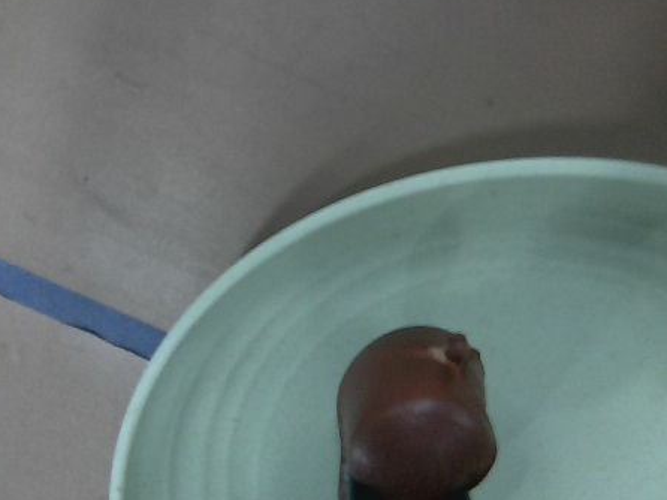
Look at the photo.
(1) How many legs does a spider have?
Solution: A spider has eight legs.
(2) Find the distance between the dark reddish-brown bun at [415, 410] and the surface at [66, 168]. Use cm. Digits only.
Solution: 10.0
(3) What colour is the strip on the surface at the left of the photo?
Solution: Blue
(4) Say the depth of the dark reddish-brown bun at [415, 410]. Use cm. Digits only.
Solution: 13.4
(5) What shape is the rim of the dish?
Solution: The rim is curved, like part of a circle or oval.
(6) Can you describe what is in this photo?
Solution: A pale dish sits on a plain surface, partly cut off by the edges of the photo. Inside it is a smooth, shiny, dark object with a small nub on it. A strip that looks like tape runs along the surface to the left of the dish.
